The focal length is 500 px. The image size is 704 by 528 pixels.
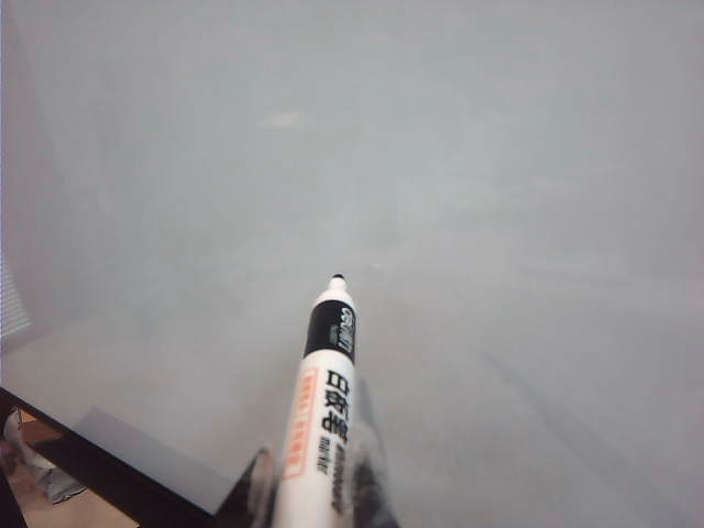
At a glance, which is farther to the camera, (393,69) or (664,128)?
(393,69)

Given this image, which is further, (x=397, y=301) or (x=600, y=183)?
(x=397, y=301)

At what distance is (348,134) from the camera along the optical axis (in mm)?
224

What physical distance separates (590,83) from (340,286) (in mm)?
107

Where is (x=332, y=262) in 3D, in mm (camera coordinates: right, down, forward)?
(-13, 0, 253)

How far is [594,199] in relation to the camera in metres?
0.177

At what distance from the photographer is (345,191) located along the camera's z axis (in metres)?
0.234

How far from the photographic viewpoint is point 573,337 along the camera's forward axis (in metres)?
0.197

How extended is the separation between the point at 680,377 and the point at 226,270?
0.767 feet

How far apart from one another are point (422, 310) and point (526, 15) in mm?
126

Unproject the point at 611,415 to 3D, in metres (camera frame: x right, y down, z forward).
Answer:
(0.100, 0.061, 0.199)

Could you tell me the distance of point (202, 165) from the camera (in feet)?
0.940

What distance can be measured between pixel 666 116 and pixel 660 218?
3.3cm

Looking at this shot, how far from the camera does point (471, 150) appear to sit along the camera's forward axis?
0.641ft

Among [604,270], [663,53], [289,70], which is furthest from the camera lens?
[289,70]

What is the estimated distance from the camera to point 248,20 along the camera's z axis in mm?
244

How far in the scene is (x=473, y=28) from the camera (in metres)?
0.183
